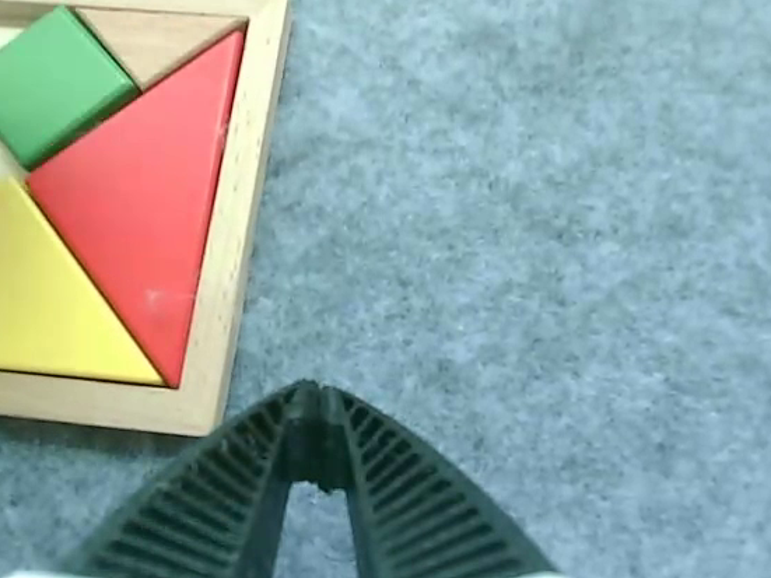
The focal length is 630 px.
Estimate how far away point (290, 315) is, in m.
0.15
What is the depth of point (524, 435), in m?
0.14
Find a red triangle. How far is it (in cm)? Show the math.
Position in the image: (125, 195)
Endpoints: (30, 176), (210, 210)
Apparent span = sqrt((210 - 30)^2 + (210 - 176)^2) = 183 px
Real span ≈ 4.6 cm
Depth = focal length * real span / apparent span = 630 * 4.6 / 183 = 15.8 cm
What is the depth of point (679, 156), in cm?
16.4
